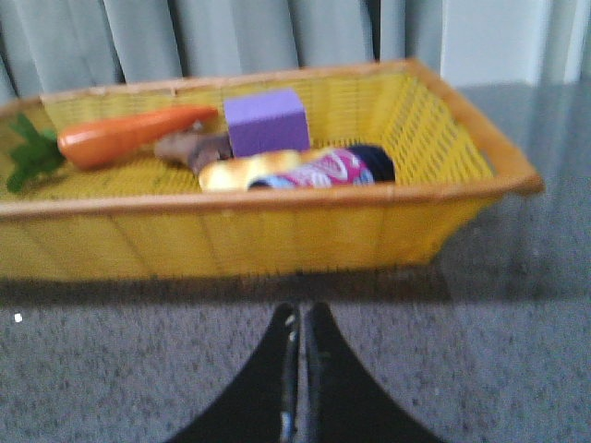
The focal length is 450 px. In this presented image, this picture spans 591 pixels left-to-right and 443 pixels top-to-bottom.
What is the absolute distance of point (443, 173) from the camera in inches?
10.22

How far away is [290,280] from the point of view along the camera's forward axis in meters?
0.255

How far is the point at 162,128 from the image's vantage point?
0.415m

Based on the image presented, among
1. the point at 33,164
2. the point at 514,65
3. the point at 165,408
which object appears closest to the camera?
the point at 165,408

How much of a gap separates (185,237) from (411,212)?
0.104 meters

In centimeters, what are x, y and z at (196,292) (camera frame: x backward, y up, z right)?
(-25.3, -4.5, -5.7)

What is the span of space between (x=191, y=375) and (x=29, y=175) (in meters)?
0.282

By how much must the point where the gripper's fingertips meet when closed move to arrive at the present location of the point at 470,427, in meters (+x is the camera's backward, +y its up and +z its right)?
(-0.050, -0.047, 0.062)

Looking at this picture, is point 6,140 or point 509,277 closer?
point 509,277

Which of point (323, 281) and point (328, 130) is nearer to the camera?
point (323, 281)

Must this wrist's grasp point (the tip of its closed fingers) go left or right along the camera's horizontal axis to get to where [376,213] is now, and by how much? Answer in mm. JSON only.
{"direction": "right", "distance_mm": 32}

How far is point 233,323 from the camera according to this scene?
8.96 inches

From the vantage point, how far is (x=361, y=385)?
7.6cm

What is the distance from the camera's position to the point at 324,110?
43.0 cm

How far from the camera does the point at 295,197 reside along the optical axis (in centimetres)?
18.5

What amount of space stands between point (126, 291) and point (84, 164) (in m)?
0.197

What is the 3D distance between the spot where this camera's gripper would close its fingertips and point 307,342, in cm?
2.4

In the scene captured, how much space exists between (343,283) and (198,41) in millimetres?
491

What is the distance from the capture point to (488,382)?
0.184 meters

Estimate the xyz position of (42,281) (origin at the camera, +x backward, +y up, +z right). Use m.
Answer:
(-0.272, -0.041, -0.153)

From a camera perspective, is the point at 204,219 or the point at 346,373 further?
the point at 204,219

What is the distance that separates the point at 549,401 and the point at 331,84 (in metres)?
0.324

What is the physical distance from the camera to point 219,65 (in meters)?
0.628

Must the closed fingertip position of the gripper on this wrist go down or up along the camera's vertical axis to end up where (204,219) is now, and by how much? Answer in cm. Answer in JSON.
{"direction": "up", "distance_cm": 2.9}

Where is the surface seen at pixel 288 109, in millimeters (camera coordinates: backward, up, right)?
(-339, 77, -8)

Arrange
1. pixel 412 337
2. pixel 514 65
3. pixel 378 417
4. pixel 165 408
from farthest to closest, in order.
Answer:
pixel 514 65, pixel 412 337, pixel 165 408, pixel 378 417

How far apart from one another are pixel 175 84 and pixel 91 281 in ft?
0.831
